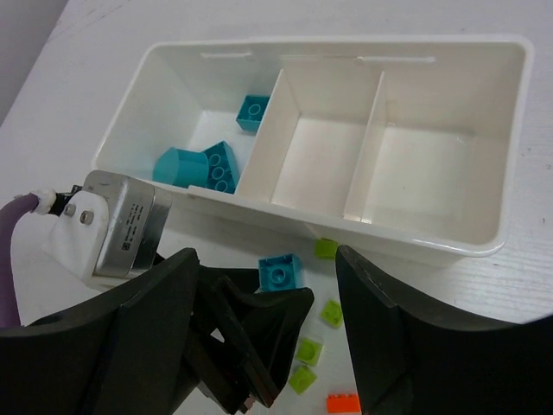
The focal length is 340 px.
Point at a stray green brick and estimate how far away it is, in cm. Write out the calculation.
Pixel: (302, 379)
Edge pixels: (293, 388), (311, 370)
Size in the image = √((311 − 293)² + (388 − 370)²) = 25 px
Real size ≈ 1.9 cm
Depth = focal length × real size / size in the image = 340 × 1.9 / 25 = 25.8 cm
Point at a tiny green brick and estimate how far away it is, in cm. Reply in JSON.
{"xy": [309, 349], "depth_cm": 26.4}
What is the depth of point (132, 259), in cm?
14.7
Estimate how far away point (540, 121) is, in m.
0.271
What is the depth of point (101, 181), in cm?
14.4
